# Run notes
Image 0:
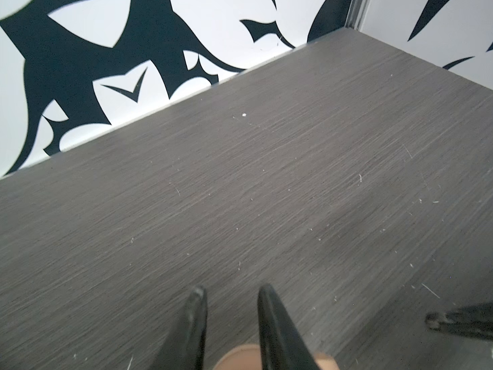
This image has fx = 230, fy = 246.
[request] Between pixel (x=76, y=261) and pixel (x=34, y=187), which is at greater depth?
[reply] I'd go with pixel (x=34, y=187).
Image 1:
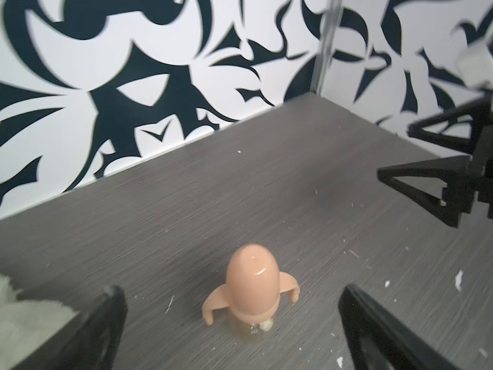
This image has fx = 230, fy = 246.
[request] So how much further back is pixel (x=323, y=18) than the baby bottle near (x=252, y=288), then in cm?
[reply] Roughly 49.7 cm.
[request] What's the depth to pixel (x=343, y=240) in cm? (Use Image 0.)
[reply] Maybe 28.1 cm.
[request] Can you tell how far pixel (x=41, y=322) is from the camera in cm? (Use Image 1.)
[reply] The camera is 26.8 cm from pixel (x=41, y=322).
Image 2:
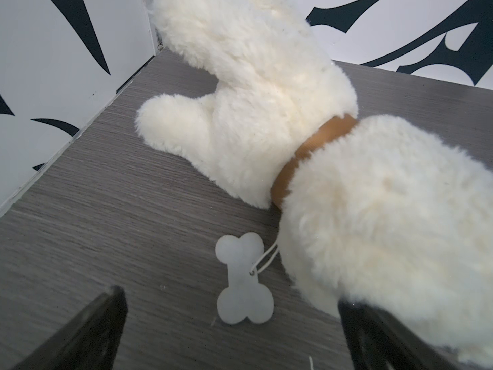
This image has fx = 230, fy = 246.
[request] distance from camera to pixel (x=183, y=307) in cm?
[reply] 14.4 cm.
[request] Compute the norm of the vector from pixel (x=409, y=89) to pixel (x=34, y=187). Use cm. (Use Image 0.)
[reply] It comes to 67.0 cm.
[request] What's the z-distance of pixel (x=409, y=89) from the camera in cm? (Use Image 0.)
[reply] Roughly 44.1 cm from the viewpoint.
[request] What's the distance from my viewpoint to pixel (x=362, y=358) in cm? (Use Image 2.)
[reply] About 8.3 cm from the camera.
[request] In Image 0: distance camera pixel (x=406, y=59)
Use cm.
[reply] It's roughly 49.8 cm from the lens.
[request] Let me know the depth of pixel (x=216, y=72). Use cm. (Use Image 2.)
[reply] Its depth is about 11.4 cm.
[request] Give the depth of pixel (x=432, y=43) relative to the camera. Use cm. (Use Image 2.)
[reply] Depth: 34.7 cm.
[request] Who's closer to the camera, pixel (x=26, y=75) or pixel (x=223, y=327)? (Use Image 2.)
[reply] It's pixel (x=223, y=327).
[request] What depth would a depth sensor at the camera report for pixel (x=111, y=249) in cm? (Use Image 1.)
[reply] 39.5 cm, roughly.
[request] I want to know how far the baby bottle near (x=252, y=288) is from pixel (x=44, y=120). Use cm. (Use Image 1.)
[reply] Best guess: 49.3 cm.
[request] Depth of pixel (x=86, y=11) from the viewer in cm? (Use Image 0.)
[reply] Close to 29.3 cm.
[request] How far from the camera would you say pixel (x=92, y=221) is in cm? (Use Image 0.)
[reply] Roughly 29.7 cm from the viewpoint.
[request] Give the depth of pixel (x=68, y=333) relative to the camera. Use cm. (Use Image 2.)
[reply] 7.2 cm, roughly.
